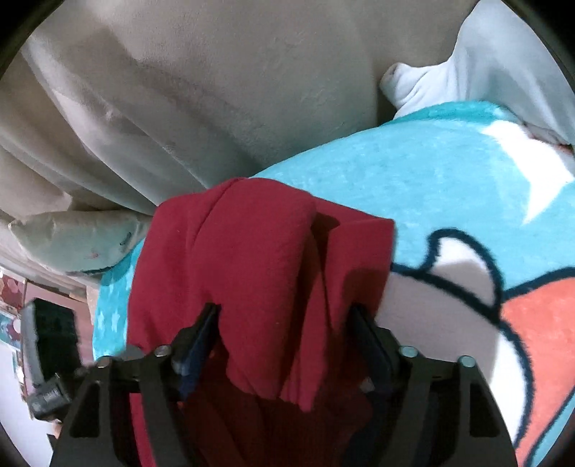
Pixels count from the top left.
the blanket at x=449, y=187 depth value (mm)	109
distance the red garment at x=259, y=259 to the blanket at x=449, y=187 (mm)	126
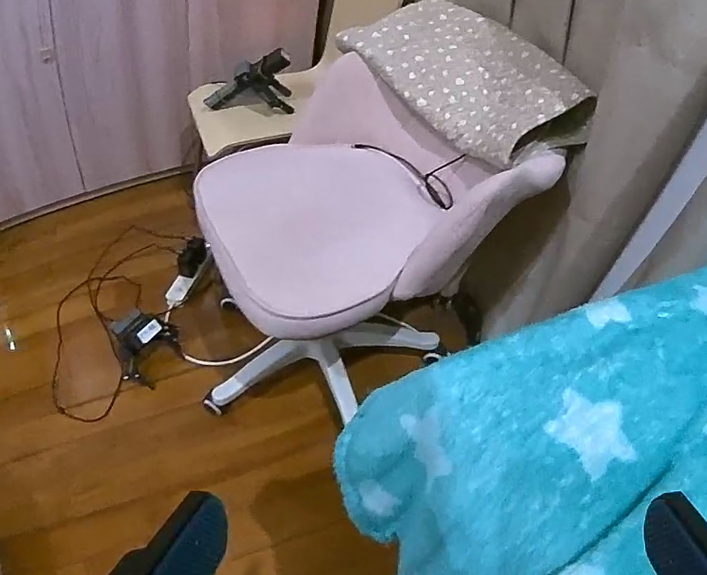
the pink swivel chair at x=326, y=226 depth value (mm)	818
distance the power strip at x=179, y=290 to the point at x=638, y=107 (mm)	1104
